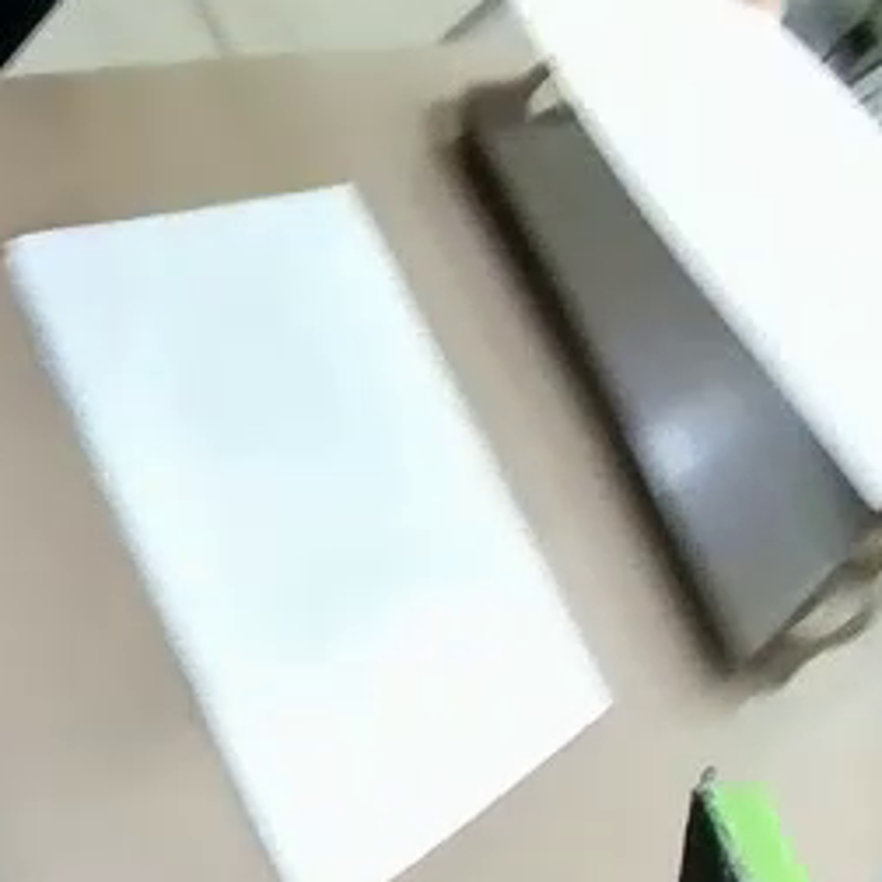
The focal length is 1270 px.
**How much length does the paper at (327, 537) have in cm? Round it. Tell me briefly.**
Approximately 30 cm.

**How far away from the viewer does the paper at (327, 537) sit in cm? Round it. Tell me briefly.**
55 cm from the camera.

